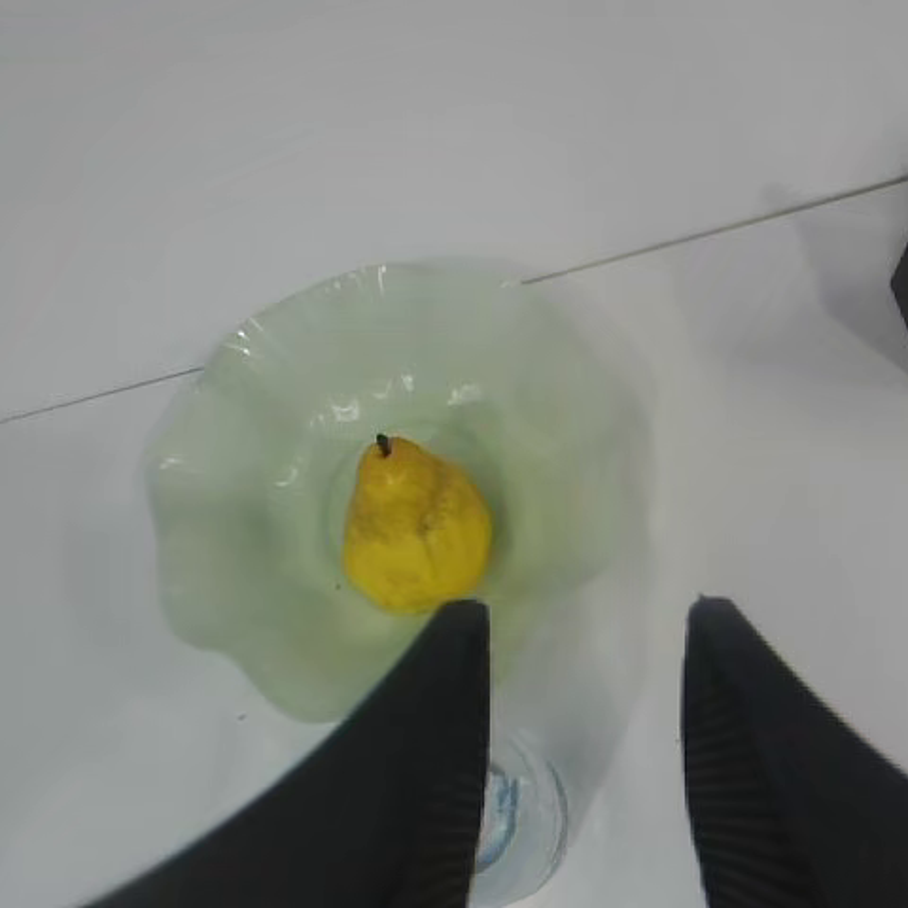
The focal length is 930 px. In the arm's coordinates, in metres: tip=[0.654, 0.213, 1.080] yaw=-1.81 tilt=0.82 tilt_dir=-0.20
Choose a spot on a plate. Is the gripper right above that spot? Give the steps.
Plate: at (209, 551)
Spot straight below the gripper: (606, 814)
Offset right in the picture ≈ -0.179 m
Offset up in the picture ≈ 0.108 m
Picture right, in the arm's axes = (cos(yaw), sin(yaw)) = (cos(-1.81), sin(-1.81)) = (-0.237, -0.972)
Picture up, in the arm's axes = (-sin(yaw), cos(yaw)) = (0.972, -0.237)
Move = offset right × picture right + offset up × picture up = -0.179 × (-0.237, -0.972) + 0.108 × (0.972, -0.237) = (0.147, 0.148) m
Target = tip + move = (0.654, 0.213) + (0.147, 0.148) = (0.801, 0.361) m
Length of the move = √(0.147² + 0.148²) = 0.209 m
Lined up (within 0.02 m)? 0.209 ≥ 0.02, so no
